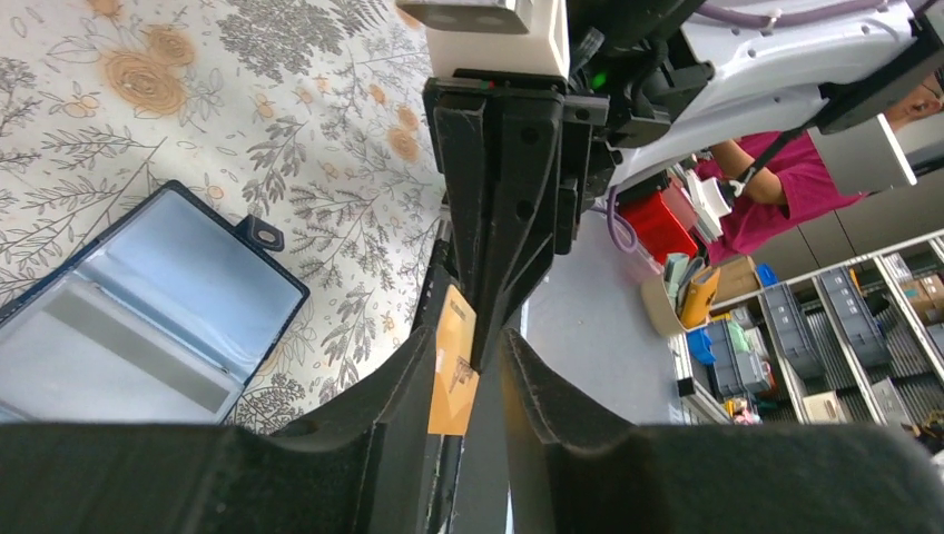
Q1. Does the card holder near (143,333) lie closer than 73 mm to the tips of the claw?
A1. No

